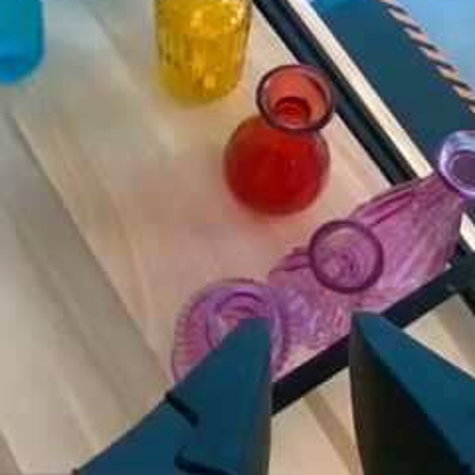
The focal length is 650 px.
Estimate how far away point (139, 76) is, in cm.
45.5
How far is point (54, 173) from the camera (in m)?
0.425
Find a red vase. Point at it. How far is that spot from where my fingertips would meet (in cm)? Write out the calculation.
Where the fingertips would meet: at (314, 341), depth: about 10.9 cm
Red vase: at (274, 151), depth: about 37.6 cm
Forward = object depth - fingertip depth = 37.6 - 10.9 = 26.7 cm
Right of the fingertips: about 0.2 cm
Down from the fingertips: about -6.5 cm
Total distance = sqrt(forward^2 + right^2 + down^2) = sqrt(26.7^2 + 0.2^2 + (-6.5)^2) = 27.5 cm
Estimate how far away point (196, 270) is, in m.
0.412
